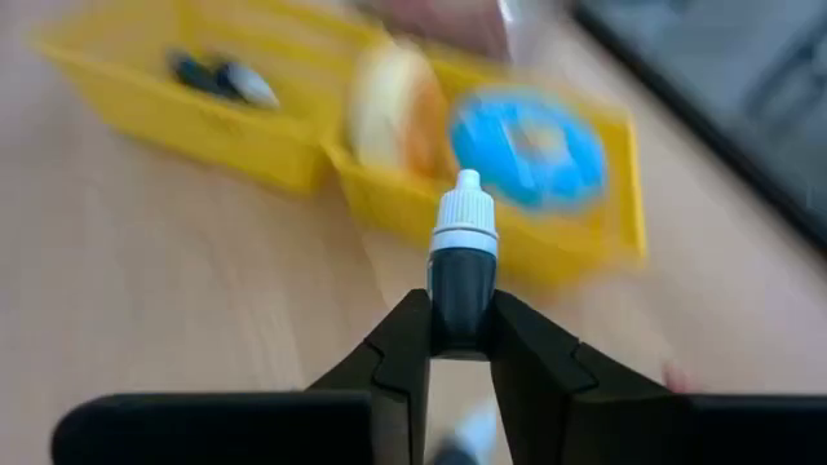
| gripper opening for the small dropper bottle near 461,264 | 16 millimeters |
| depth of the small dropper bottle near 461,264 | 99 millimeters |
